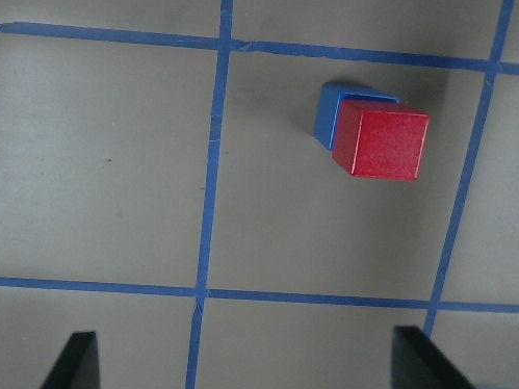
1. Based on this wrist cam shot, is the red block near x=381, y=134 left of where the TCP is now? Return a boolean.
false
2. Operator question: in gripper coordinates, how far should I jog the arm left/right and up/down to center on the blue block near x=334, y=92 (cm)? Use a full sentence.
The alignment correction needed for the blue block near x=334, y=92 in the end effector's frame is 9.1 centimeters to the right and 9.1 centimeters up.
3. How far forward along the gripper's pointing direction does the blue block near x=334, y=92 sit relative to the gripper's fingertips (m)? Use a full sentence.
The axial distance from the jaws to the blue block near x=334, y=92 is 0.244 meters.
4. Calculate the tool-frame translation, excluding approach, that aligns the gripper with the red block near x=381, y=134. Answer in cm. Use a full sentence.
The alignment correction needed for the red block near x=381, y=134 in the end effector's frame is 11.0 centimeters to the right and 5.9 centimeters up.
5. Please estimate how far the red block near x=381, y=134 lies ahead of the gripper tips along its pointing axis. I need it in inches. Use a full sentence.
Only counting the approach direction, the red block near x=381, y=134 is forward of the fingertip plane by 7.3 inches.
